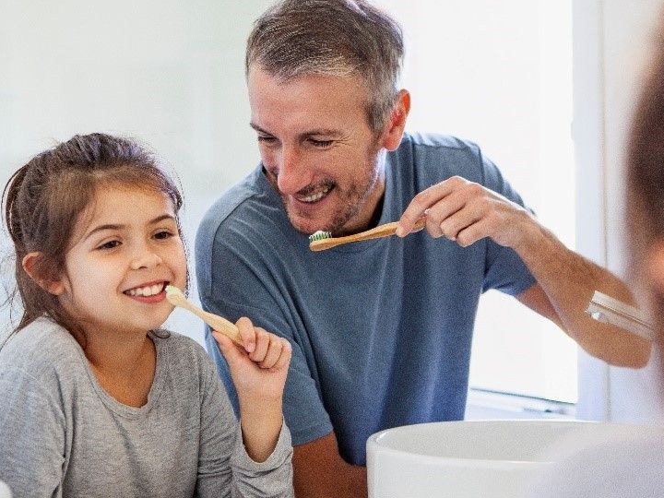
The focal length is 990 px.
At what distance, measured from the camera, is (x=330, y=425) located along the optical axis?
1.11 m

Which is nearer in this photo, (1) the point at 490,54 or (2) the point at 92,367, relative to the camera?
(2) the point at 92,367

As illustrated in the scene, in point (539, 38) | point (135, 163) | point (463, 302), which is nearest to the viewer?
point (135, 163)

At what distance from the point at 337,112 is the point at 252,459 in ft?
1.48

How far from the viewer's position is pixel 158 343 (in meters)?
1.05

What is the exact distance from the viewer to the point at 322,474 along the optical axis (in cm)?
107

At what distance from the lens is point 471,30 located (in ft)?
6.31

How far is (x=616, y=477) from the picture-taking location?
0.39m

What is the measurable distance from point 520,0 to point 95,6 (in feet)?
3.32

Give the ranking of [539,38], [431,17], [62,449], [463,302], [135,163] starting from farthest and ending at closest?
[431,17]
[539,38]
[463,302]
[135,163]
[62,449]

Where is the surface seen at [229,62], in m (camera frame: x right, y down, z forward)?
(-0.24, -0.44, 2.34)

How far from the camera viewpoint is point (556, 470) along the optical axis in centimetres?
42

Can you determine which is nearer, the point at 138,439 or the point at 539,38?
the point at 138,439

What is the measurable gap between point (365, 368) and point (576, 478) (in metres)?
0.81

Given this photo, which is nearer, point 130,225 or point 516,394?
point 130,225

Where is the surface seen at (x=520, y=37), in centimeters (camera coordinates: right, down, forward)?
(33, -37, 176)

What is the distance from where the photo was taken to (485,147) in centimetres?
187

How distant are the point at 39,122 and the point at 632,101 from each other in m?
2.01

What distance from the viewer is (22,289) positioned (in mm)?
1085

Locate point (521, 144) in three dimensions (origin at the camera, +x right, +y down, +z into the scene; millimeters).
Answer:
(340, -188, 1789)

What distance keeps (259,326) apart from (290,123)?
0.25 m

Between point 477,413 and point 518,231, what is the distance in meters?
0.81

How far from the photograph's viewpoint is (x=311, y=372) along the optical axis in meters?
1.19
